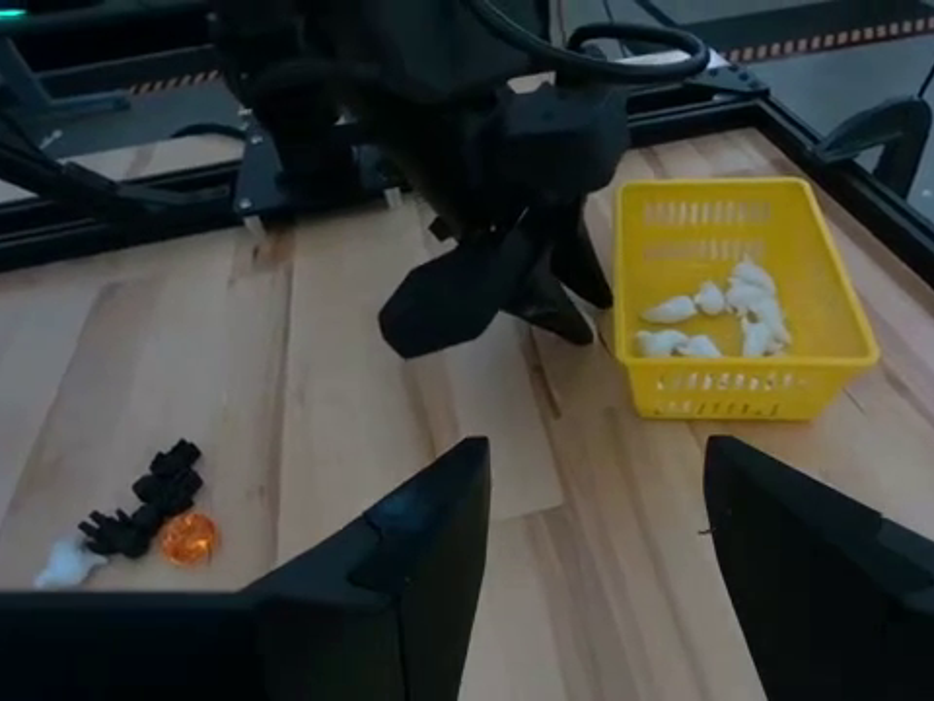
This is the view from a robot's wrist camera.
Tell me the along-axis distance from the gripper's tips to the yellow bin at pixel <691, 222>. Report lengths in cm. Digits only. 29.6
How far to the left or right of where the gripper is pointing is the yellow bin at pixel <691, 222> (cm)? 8.5 right
